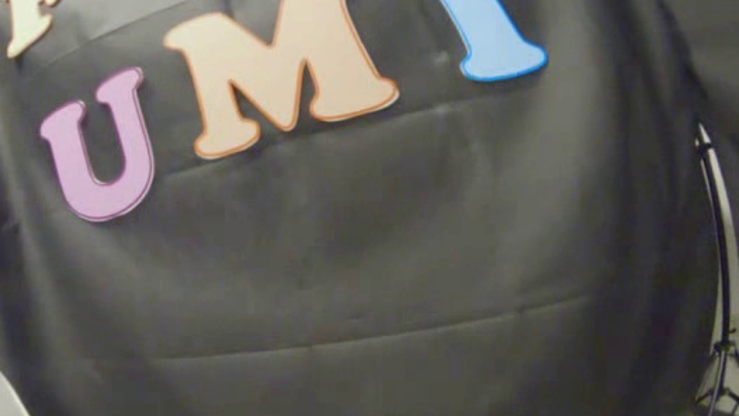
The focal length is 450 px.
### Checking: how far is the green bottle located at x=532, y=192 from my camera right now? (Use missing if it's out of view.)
missing

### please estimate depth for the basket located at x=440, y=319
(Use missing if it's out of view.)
missing

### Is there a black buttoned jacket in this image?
No.

### Tell me the distance between the camera and the spot at pixel x=87, y=138.
79.2 centimeters.

### what depth is the black cloth wall located at x=416, y=291 at
(Use missing if it's out of view.)
65.7 centimeters.

